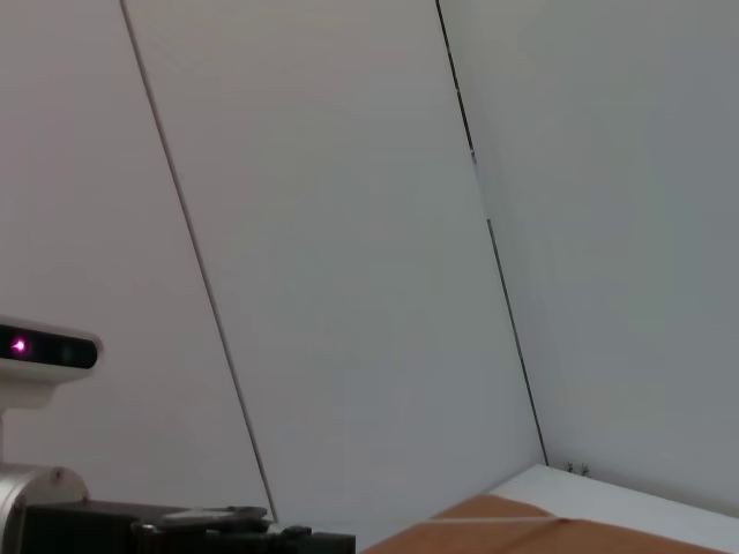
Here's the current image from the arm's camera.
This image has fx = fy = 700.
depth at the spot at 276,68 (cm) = 76.9
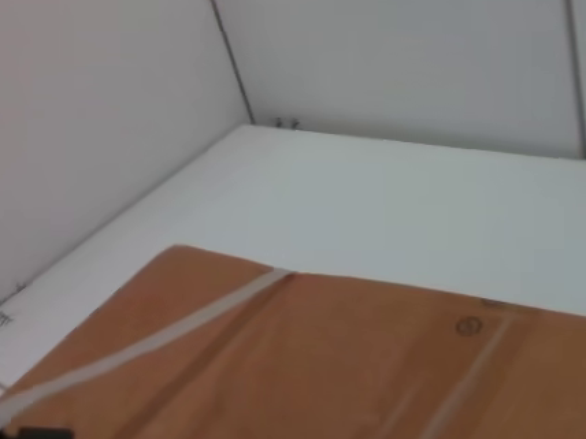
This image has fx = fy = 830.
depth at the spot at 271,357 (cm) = 58.4
